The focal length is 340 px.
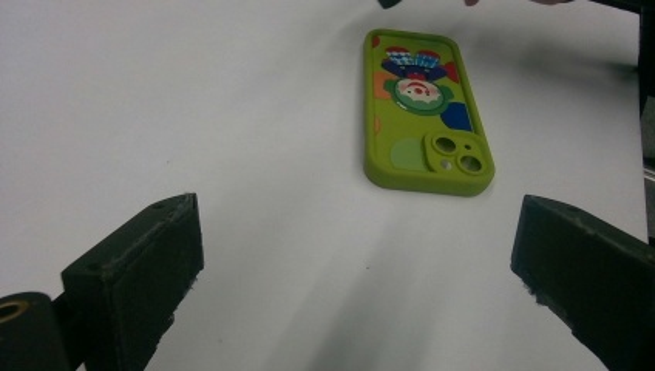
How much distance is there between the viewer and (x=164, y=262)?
0.075 m

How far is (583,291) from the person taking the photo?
70 millimetres

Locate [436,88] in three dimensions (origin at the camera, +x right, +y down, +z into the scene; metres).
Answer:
(0.076, -0.068, 0.234)

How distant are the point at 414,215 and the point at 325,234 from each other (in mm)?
51

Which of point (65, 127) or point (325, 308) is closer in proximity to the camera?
point (325, 308)

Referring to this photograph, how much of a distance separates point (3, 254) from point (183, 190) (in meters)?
0.081

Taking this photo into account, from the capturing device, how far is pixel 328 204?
0.184 m

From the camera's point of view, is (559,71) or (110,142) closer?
(110,142)

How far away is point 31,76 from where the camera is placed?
0.224 meters

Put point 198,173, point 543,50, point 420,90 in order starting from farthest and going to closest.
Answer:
point 543,50, point 420,90, point 198,173

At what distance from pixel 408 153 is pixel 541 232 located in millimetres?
120

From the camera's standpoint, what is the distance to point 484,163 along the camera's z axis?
194mm

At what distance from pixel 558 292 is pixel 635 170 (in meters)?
0.212

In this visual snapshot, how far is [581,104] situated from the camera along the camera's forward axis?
0.843ft

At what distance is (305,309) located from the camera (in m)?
0.151

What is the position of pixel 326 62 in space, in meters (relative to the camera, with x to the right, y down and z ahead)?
(-0.001, -0.095, 0.259)

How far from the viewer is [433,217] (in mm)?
185
